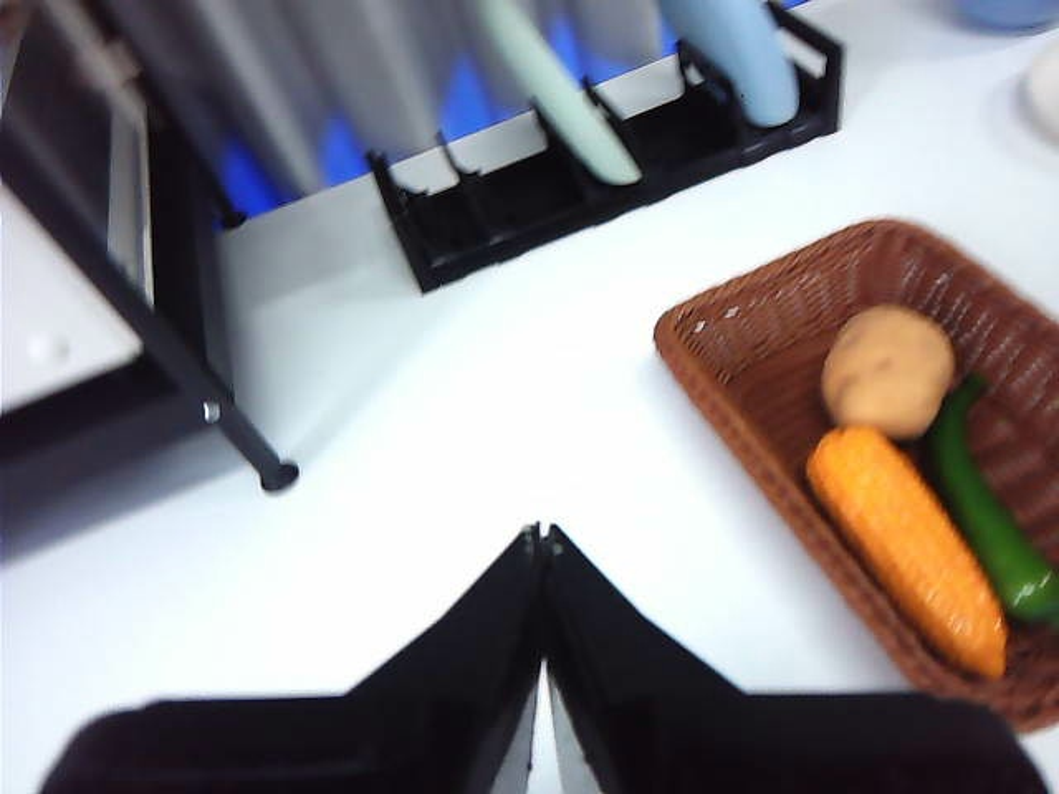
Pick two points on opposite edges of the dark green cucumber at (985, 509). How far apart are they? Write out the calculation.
Actual span ≈ 13.0 cm
Edges: (945, 403), (1029, 622)
Span in the image = √((1029 - 945)² + (622 - 403)²) = 235 px
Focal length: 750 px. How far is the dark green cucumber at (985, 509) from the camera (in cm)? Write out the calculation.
Depth = focal length · actual span / span in the image = 750 · 13.0 / 235 = 41.5 cm
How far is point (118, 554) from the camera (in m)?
0.536
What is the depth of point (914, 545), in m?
0.360
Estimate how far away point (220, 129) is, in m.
0.726
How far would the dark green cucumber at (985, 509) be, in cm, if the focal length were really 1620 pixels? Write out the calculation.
Depth = focal length · actual span / span in the image = 1620 · 13.0 / 235 = 89.6 cm
